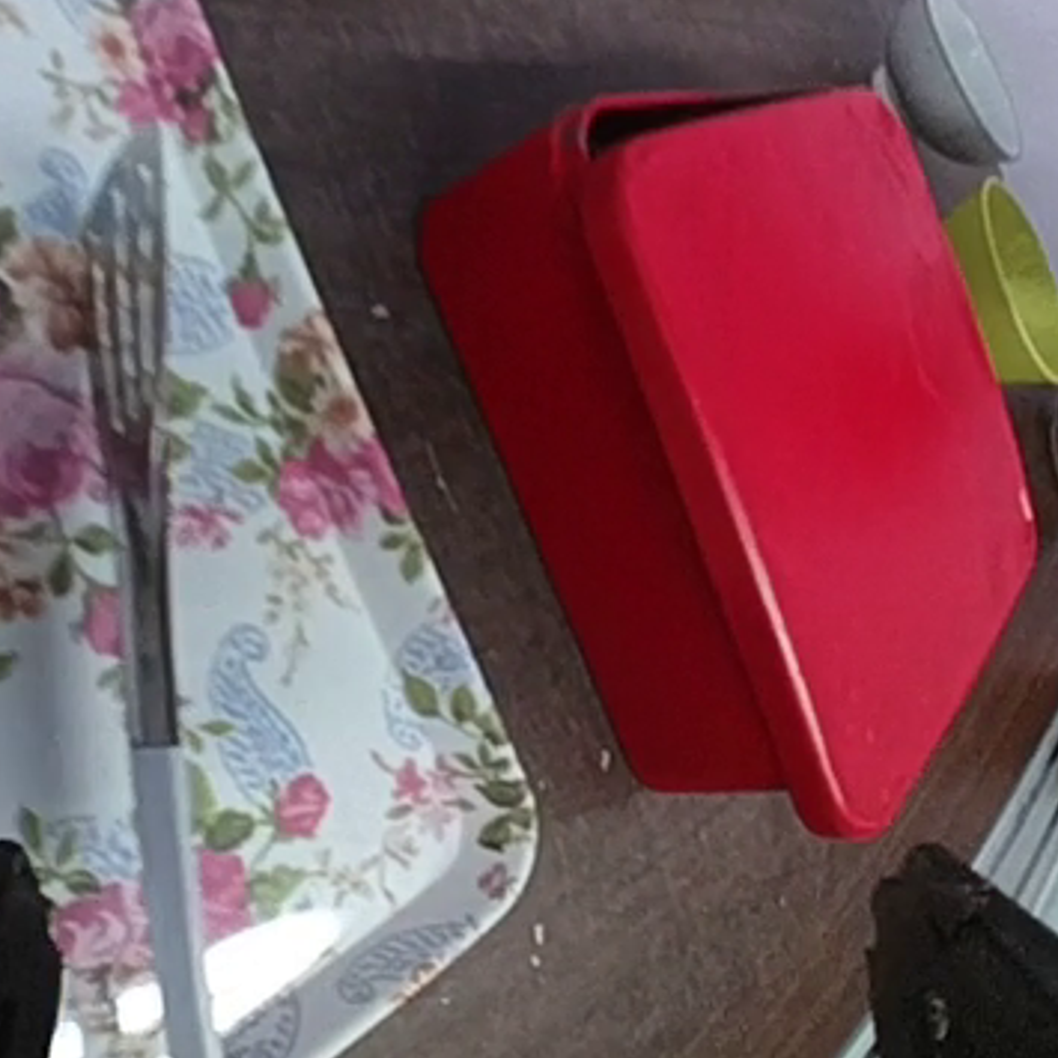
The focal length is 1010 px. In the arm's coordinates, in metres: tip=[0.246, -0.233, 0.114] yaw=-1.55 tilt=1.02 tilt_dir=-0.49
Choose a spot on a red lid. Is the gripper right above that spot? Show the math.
Red lid: pixel (776, 269)
Spot straight below the gripper: (171, 864)
Error right in the image ≈ 0.122 m
Error up in the image ≈ 0.136 m
Image right, in the arm's axes = (cos(yaw), sin(yaw)) = (cos(-1.55), sin(-1.55)) = (0.021, -1.000)
Image up, in the arm's axes = (-sin(yaw), cos(yaw)) = (1.000, 0.021)
Move = error right × image right + error up × image up = 0.122 × (0.021, -1.000) + 0.136 × (1.000, 0.021) = (0.139, -0.119) m
New position = tip + move = (0.246, -0.233) + (0.139, -0.119) = (0.385, -0.352) m
Distance to move = √(0.139² + (-0.119)²) = 0.183 m
Lined up (within 0.02 m)? 0.183 ≥ 0.02, so no
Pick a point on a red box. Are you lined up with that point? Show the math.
Red box: pixel (704, 293)
Spot straight below the gripper: (171, 864)
Error right in the image ≈ 0.094 m
Error up in the image ≈ 0.120 m
Image right, in the arm's axes = (cos(yaw), sin(yaw)) = (cos(-1.55), sin(-1.55)) = (0.021, -1.000)
Image up, in the arm's axes = (-sin(yaw), cos(yaw)) = (1.000, 0.021)
Move = error right × image right + error up × image up = 0.094 × (0.021, -1.000) + 0.120 × (1.000, 0.021) = (0.122, -0.091) m
New position = tip + move = (0.246, -0.233) + (0.122, -0.091) = (0.368, -0.324) m
Distance to move = √(0.122² + (-0.091)²) = 0.152 m
Lined up (within 0.02 m)? 0.152 ≥ 0.02, so no
